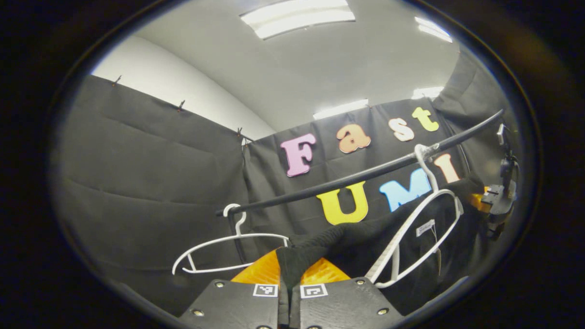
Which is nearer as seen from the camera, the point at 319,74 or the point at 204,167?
the point at 204,167

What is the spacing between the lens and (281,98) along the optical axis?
8.611 feet

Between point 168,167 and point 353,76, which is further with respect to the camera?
point 353,76

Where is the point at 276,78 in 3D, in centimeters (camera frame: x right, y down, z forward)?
(-25.0, -157.9, 214.1)

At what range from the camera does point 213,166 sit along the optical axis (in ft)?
3.459

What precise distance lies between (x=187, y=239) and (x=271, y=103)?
8.942 feet

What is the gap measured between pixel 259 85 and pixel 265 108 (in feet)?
2.006

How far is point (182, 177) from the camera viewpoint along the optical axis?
0.773 meters

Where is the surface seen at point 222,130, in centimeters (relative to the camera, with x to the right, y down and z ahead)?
(-66.9, -37.3, 134.1)

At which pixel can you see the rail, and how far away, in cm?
(357, 176), 27.0 cm

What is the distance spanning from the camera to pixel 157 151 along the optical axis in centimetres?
65.9

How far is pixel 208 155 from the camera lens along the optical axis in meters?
1.057

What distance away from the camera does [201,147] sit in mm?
1019

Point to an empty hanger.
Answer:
(222,254)

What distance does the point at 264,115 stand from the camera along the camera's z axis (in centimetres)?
294.8

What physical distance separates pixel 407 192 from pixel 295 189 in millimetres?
860

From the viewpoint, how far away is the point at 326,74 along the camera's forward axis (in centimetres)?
212.1

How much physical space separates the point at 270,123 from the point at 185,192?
8.944 feet

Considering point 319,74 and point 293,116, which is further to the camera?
point 293,116
